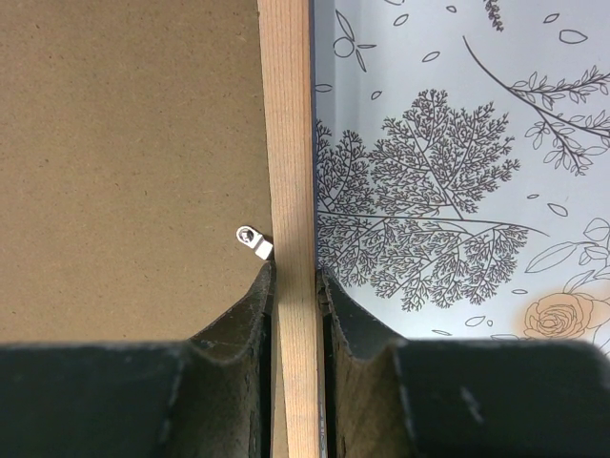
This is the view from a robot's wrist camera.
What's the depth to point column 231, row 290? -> 17 centimetres
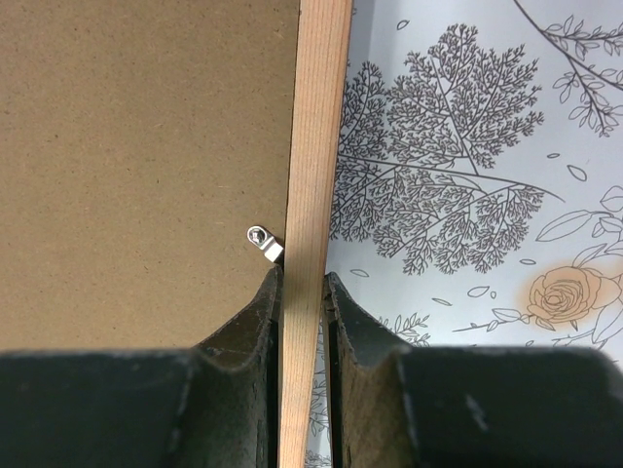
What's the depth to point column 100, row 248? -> 17 centimetres
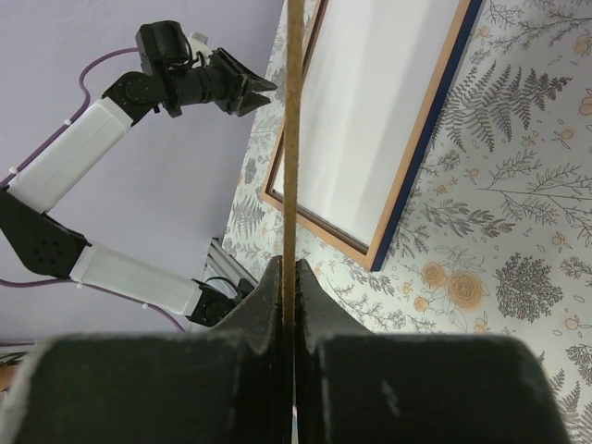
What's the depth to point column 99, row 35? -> 70 centimetres
